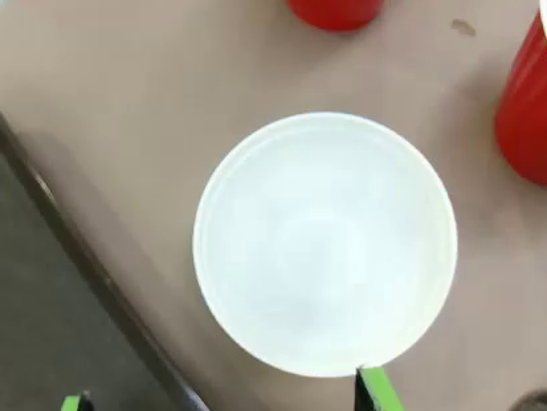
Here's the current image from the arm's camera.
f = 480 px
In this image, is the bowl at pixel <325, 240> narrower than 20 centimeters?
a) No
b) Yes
b) Yes
